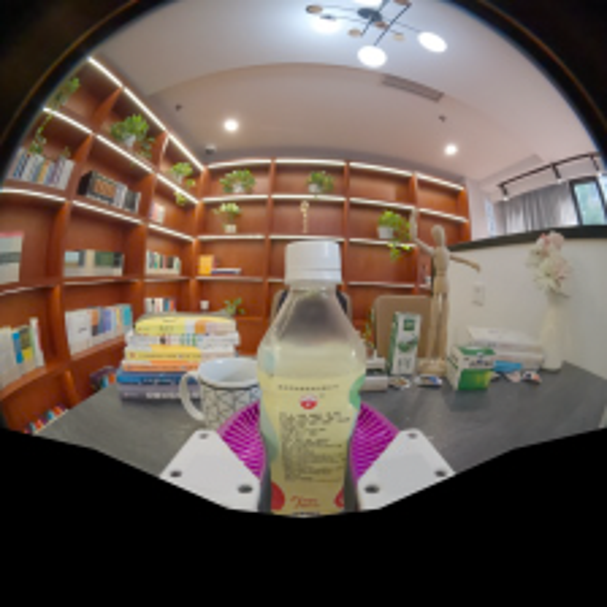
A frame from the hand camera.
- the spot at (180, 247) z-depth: 2.33 metres
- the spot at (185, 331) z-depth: 0.40 metres
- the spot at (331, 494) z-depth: 0.10 metres
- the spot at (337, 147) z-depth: 2.19 metres
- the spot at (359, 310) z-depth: 2.56 metres
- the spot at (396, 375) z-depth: 0.46 metres
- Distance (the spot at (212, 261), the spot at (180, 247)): 0.43 metres
